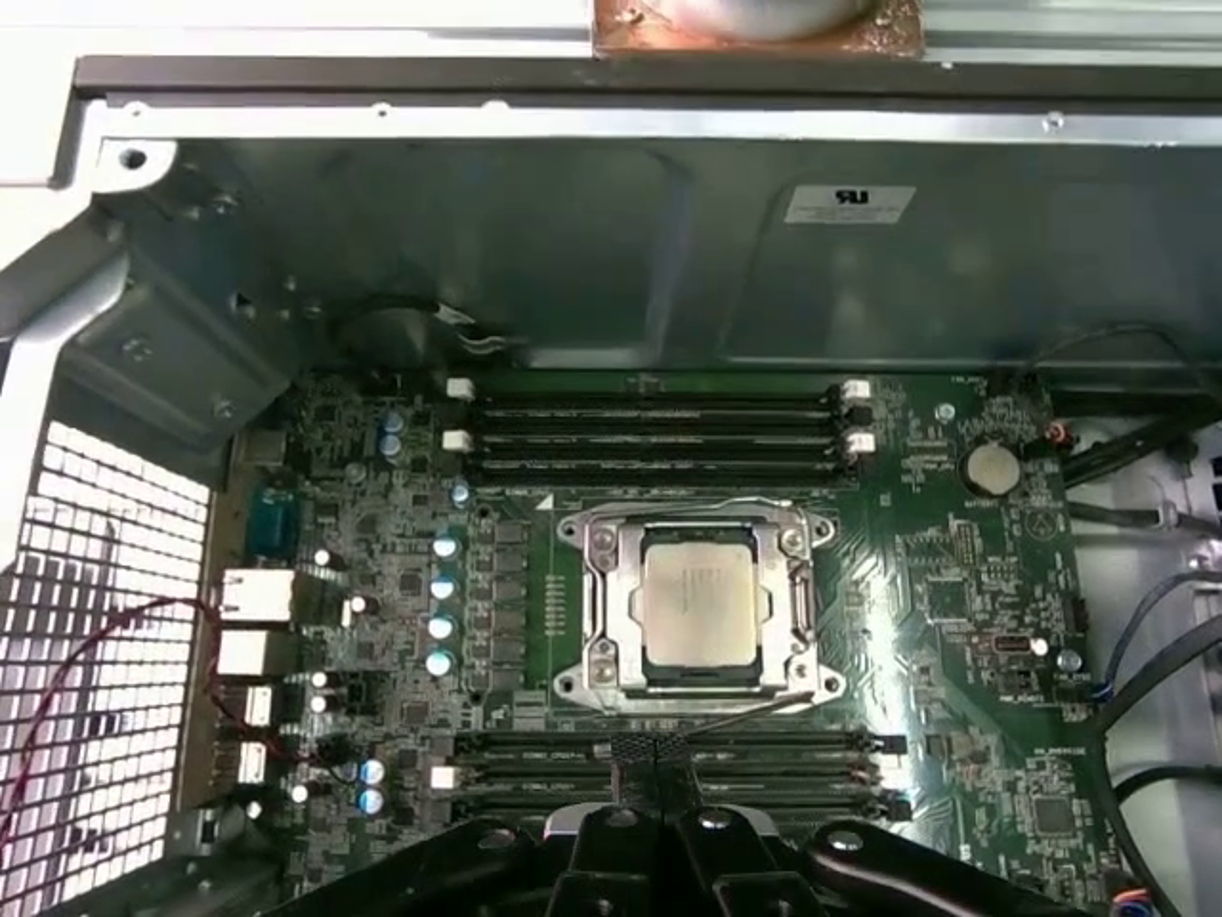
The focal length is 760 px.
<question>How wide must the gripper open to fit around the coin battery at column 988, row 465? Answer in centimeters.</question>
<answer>2 centimeters.</answer>
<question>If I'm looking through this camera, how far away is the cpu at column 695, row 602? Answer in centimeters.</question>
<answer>27 centimeters.</answer>
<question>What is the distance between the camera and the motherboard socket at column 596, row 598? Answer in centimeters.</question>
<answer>27 centimeters.</answer>
